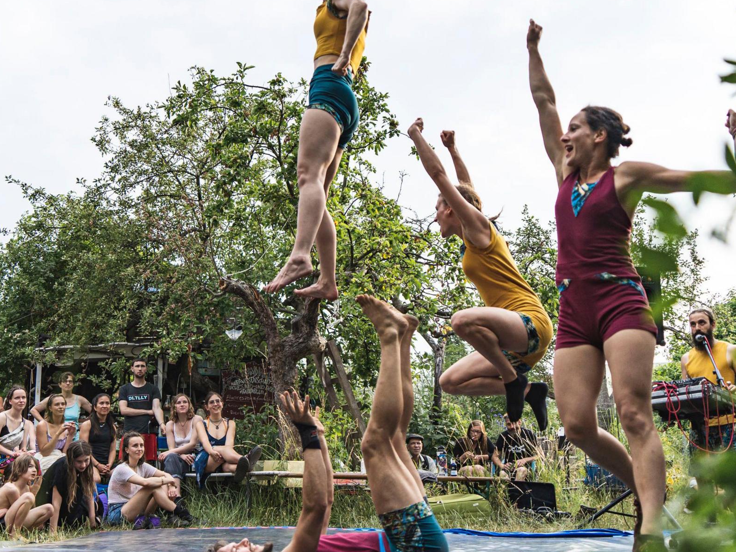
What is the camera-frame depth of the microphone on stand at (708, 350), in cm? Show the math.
Edges: (700, 332), (720, 384)
Actual span parallel to the image plane ≈ 36.4 cm
Span in the image = √((720 - 700)² + (384 - 332)²) = 56 px
Focal length ≈ 820 px
Depth = focal length · actual span / span in the image = 820 · 36.4 / 56 = 533.0 cm
